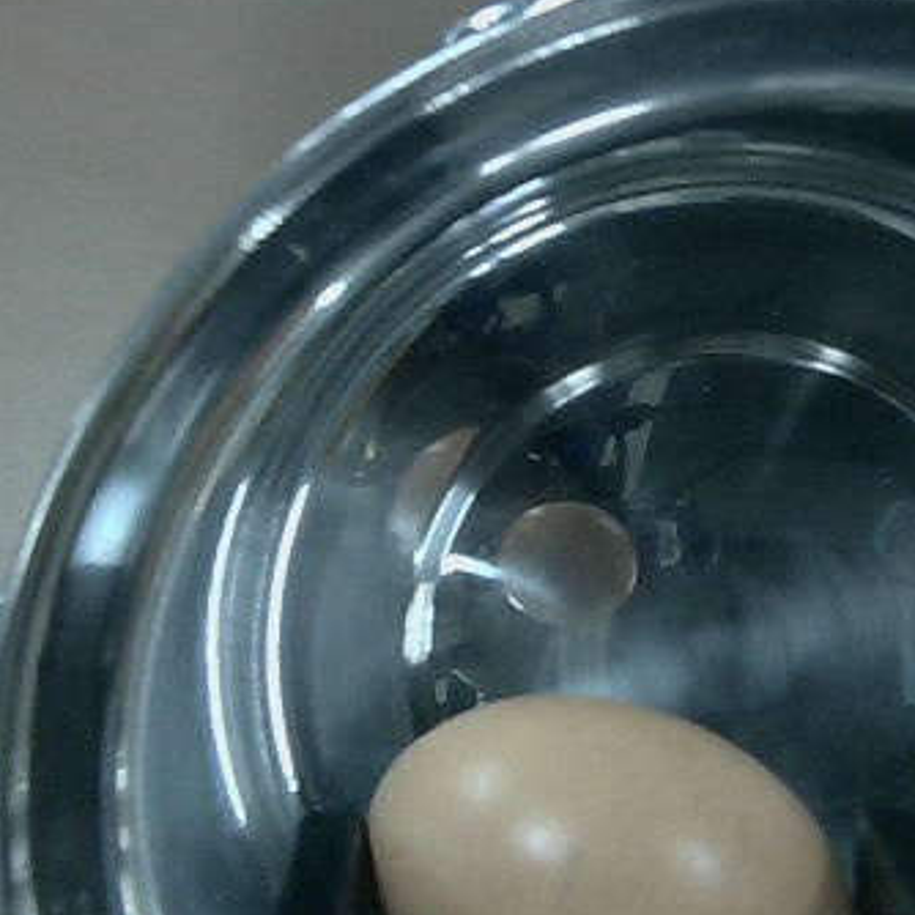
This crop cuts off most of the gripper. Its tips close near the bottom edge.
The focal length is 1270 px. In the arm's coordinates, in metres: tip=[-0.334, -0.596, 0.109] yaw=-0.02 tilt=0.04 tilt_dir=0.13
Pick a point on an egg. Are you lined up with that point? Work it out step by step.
Egg: pixel (609, 872)
Going straight down, the gripper lands at: (606, 881)
Gap right in the image ~ -0.002 m
Gap up in the image ~ 0.012 m
Image right, in the arm's axes = (cos(yaw), sin(yaw)) = (cos(-0.02), sin(-0.02)) = (1.000, -0.020)
Image up, in the arm's axes = (-sin(yaw), cos(yaw)) = (0.020, 1.000)
Move = gap right * image right + gap up * image up = -0.002 * (1.000, -0.020) + 0.012 * (0.020, 1.000) = (-0.002, 0.012) m
Goal = tip + move = (-0.334, -0.596) + (-0.002, 0.012) = (-0.336, -0.584) m
Length of the move = sqrt((-0.002)**2 + 0.012**2) = 0.012 m
Lined up (within 0.02 m)? 0.012 < 0.02, so yes
